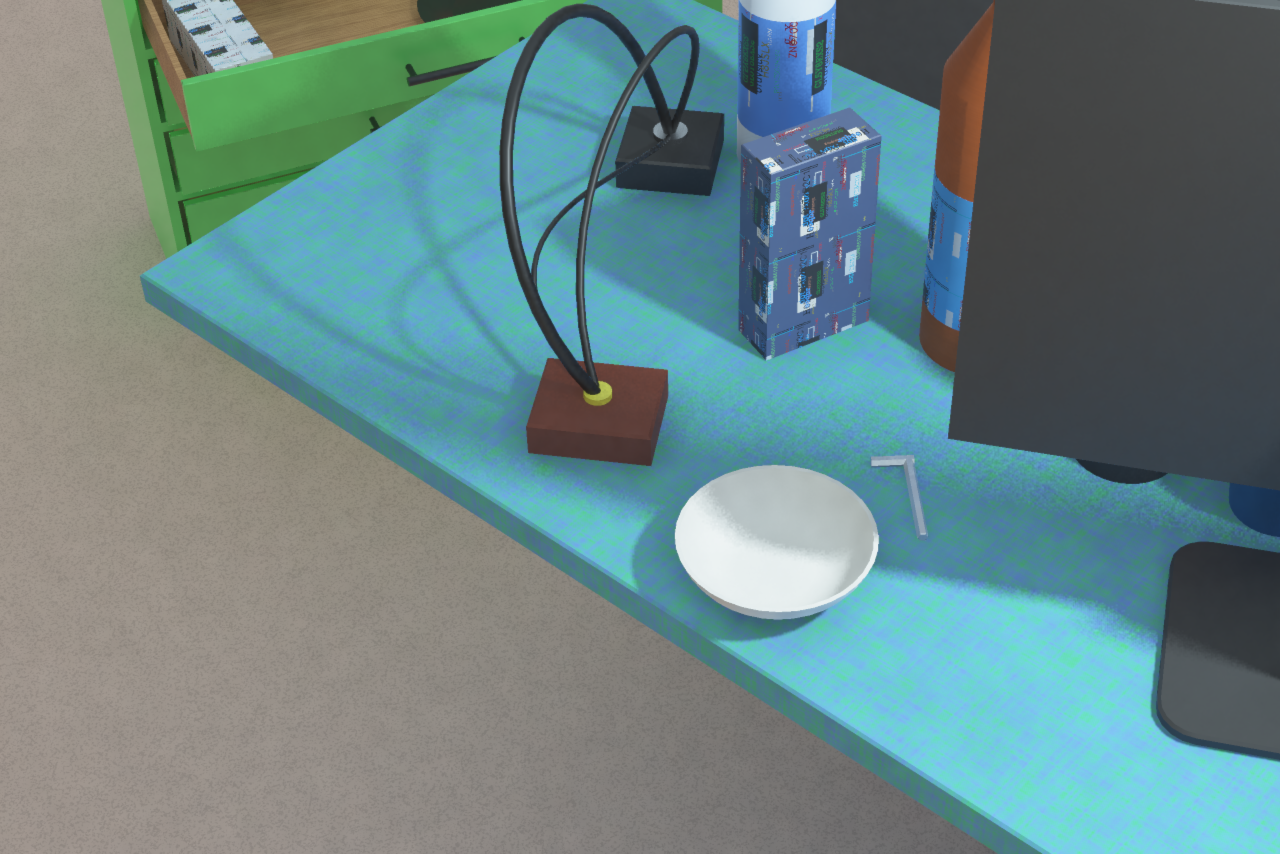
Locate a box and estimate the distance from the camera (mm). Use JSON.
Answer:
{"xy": [807, 231], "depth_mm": 1497}

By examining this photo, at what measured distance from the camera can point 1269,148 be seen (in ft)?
3.581

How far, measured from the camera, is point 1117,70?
1.083 m

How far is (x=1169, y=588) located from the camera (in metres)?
1.376

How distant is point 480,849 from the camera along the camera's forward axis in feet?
7.346

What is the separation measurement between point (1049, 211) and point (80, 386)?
1902 mm

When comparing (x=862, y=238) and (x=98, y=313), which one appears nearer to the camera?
(x=862, y=238)

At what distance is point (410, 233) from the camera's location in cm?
168.2

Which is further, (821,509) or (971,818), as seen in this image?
(821,509)

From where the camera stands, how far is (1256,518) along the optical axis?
1.415 m

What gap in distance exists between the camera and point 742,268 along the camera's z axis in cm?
154.0

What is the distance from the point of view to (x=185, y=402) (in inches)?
108.82

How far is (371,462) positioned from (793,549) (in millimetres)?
1335

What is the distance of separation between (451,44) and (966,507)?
3.952ft

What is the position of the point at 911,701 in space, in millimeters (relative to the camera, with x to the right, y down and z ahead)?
(170, 172, 1323)

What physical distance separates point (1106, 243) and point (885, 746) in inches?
13.57

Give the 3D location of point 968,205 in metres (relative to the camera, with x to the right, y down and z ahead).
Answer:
(0.225, -0.151, 1.445)

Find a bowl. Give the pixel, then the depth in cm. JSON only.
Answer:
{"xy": [776, 541], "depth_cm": 142.1}

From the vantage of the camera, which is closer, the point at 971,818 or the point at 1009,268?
the point at 1009,268
